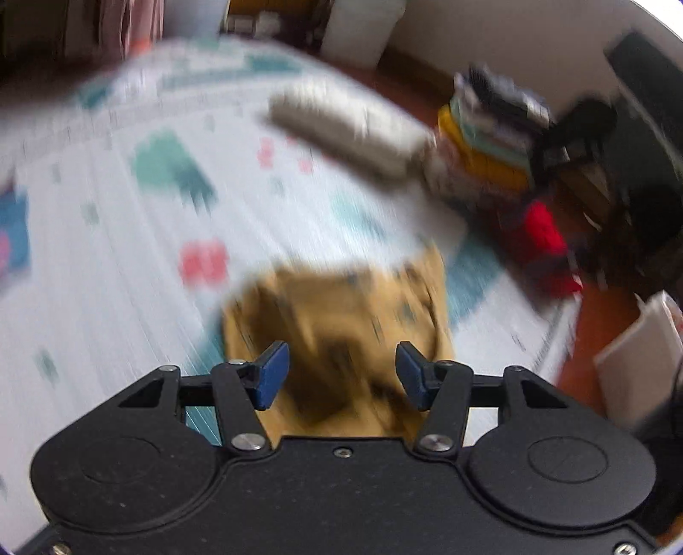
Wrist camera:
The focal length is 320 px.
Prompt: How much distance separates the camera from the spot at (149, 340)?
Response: Roughly 0.243 metres.

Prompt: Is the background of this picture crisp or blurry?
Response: The background is blurry, while the gripper in front looks fairly sharp.

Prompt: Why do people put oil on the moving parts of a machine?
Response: Oil reduces friction, so the parts move smoothly and wear out more slowly.

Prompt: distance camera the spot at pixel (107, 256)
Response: Roughly 0.276 metres from the viewpoint.

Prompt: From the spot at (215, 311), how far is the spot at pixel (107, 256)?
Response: I'd say 0.146 metres.

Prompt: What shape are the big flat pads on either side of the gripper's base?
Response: Round, like discs

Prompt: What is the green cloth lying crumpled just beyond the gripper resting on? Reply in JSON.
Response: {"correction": "The crumpled cloth is tan or mustard-brown, not green", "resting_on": "a white patterned sheet or similar covering"}

